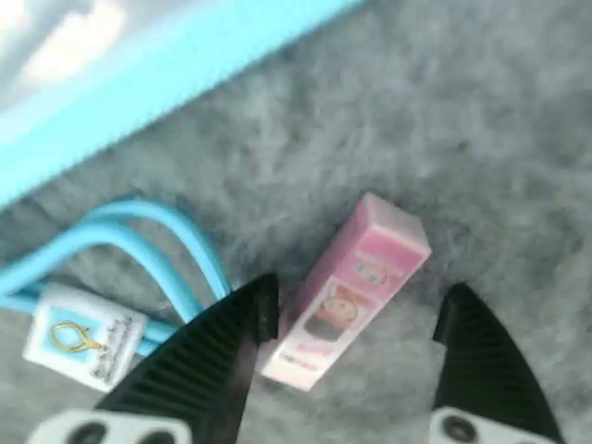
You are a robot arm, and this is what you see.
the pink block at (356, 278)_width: 2.1 centimeters
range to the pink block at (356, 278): 10.2 centimeters
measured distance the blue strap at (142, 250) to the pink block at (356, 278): 5.7 centimeters
